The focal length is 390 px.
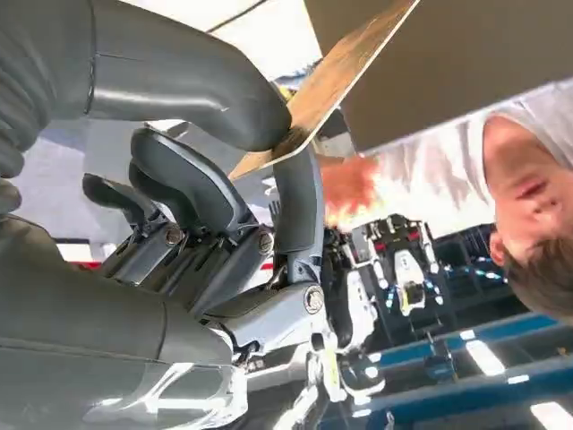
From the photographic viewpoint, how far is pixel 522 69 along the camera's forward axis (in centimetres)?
24.6

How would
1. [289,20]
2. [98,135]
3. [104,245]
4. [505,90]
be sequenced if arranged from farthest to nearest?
[104,245] → [98,135] → [289,20] → [505,90]

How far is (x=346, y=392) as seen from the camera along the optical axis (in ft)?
6.87

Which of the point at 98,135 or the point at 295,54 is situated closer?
the point at 295,54

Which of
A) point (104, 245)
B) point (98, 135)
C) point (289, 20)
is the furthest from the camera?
point (104, 245)

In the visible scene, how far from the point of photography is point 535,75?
0.794 ft

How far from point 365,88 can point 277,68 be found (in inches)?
12.99

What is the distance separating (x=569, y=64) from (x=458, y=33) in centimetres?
7.3

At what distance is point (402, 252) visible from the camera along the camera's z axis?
14.887 feet

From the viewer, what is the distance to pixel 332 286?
2108mm

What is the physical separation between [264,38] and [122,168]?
1124 millimetres

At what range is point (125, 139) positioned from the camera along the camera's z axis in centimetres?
147.0

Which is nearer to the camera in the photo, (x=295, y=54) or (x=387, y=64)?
(x=387, y=64)

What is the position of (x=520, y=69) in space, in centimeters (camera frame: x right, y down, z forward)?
(15.1, -9.4, 24.7)

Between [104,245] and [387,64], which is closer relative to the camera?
[387,64]

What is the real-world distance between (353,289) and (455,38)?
1951 mm

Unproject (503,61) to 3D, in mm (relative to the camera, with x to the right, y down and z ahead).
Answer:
(143, -101, 253)

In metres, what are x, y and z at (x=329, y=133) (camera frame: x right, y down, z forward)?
(0.324, -0.623, 2.955)

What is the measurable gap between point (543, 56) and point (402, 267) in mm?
4499

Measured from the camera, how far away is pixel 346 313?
6.673 ft

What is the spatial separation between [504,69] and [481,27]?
1.57 inches

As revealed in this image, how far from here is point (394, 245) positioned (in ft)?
15.50

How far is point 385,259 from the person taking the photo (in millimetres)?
4725
